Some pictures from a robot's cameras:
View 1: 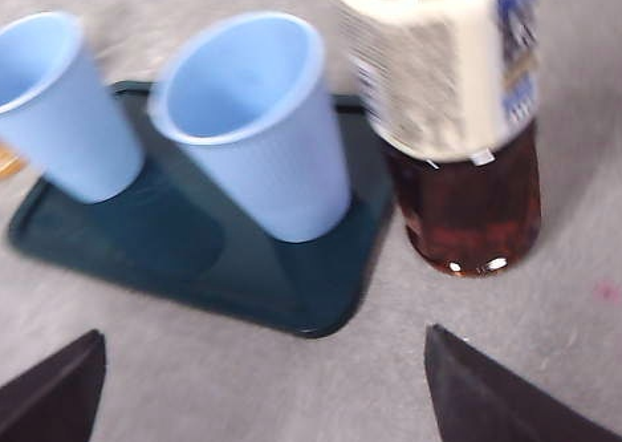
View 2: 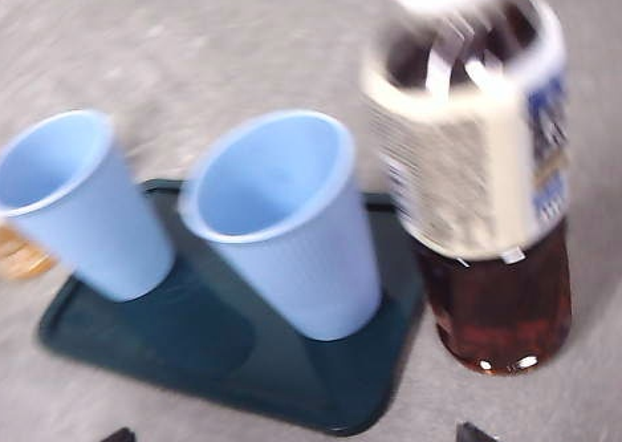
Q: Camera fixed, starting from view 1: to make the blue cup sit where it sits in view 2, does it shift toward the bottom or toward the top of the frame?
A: toward the bottom
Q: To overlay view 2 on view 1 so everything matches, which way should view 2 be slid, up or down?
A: up
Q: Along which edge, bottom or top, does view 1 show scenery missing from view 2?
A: bottom
